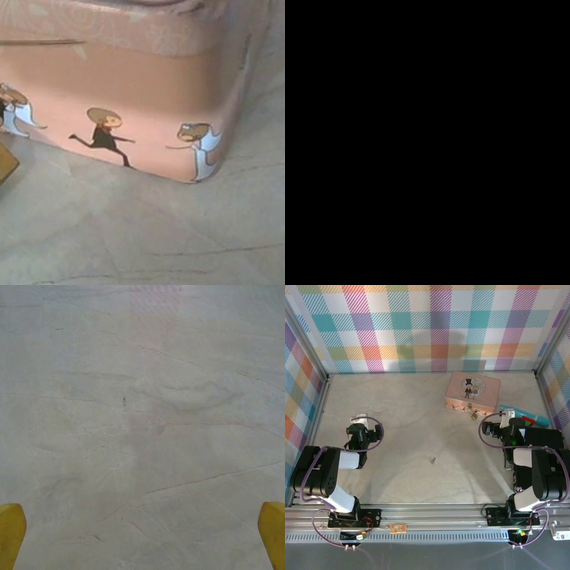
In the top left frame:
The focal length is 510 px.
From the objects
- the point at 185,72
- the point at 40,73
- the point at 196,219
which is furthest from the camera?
the point at 196,219

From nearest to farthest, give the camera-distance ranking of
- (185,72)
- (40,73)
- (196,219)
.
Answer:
(185,72)
(40,73)
(196,219)

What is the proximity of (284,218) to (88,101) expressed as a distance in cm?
7.9

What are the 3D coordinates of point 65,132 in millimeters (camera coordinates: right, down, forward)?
(-29, -4, 190)

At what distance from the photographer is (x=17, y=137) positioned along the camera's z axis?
211 mm

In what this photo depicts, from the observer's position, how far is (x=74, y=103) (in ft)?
0.552

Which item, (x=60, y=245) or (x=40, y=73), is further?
(x=60, y=245)

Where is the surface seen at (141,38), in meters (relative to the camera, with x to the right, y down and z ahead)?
(0.000, -0.027, 0.129)

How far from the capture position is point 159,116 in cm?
15.6

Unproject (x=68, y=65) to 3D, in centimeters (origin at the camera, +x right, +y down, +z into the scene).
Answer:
(-2.2, -2.3, 15.1)

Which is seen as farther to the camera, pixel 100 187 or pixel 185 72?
pixel 100 187

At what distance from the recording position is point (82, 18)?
0.131 m

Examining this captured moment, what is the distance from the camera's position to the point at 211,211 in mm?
183

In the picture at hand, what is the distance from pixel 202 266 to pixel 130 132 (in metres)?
0.051

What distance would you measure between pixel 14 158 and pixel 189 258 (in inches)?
2.95

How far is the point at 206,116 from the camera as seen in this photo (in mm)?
155

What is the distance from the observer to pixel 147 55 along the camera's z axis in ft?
0.440

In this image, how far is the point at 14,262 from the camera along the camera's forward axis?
18.1 cm

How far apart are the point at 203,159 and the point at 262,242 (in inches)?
1.35

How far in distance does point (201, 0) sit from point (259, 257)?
0.302 ft

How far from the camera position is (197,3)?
12.0 centimetres

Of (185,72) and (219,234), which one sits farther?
(219,234)
